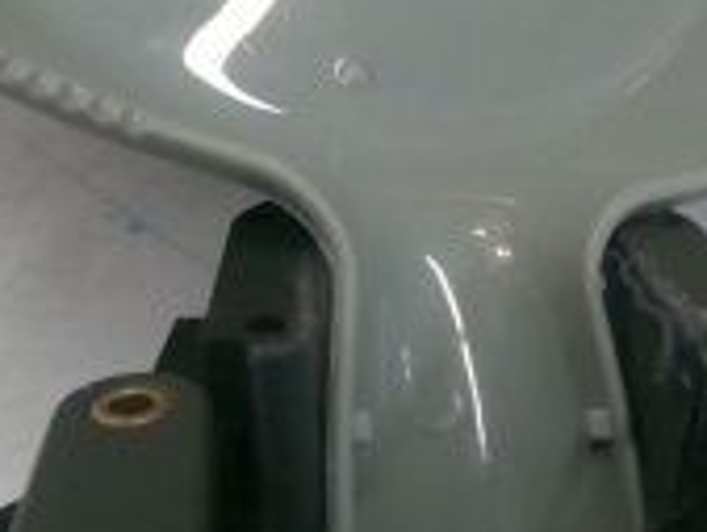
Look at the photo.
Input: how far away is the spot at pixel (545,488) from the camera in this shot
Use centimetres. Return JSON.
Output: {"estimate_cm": 9}
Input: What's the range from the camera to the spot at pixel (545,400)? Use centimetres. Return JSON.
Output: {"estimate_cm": 9}
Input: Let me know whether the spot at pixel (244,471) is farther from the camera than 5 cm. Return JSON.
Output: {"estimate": true}
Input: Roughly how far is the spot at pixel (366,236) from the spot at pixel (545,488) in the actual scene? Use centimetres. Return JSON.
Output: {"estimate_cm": 3}
